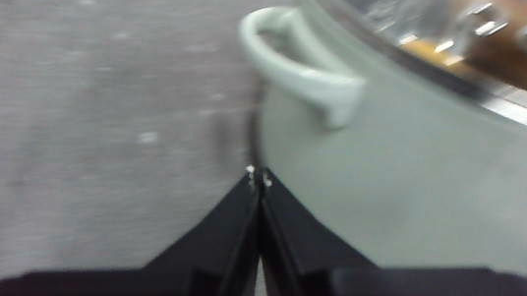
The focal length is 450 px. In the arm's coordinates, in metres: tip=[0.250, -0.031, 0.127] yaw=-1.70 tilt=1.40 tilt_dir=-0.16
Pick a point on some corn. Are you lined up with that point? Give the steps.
Corn: at (517, 47)
Where the gripper would land, going straight down: below the image
Error right in the image ~ 0.096 m
Error up in the image ~ 0.059 m
Image right, in the arm's axes = (cos(yaw), sin(yaw)) = (cos(-1.70), sin(-1.70)) = (-0.129, -0.992)
Image up, in the arm's axes = (-sin(yaw), cos(yaw)) = (0.992, -0.129)
Move = error right * image right + error up * image up = 0.096 * (-0.129, -0.992) + 0.059 * (0.992, -0.129) = (0.046, -0.103) m
Goal = tip + move = (0.250, -0.031) + (0.046, -0.103) = (0.296, -0.134) m
Length of the move = sqrt(0.046**2 + (-0.103)**2) = 0.113 m
Lined up (within 0.02 m)? 0.113 >= 0.02, so no
